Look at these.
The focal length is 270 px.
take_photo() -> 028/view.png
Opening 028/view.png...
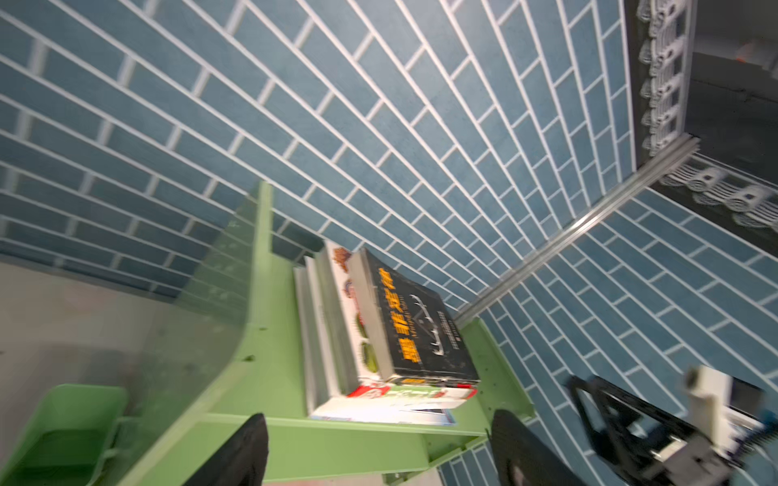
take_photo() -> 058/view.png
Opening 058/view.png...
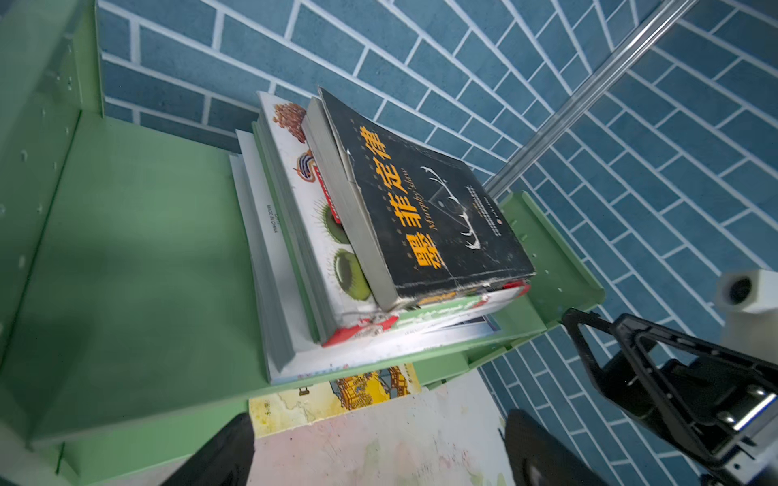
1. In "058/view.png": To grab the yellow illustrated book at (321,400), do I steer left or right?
Confirmed: left.
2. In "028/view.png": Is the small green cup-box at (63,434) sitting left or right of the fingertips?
Easy: left.
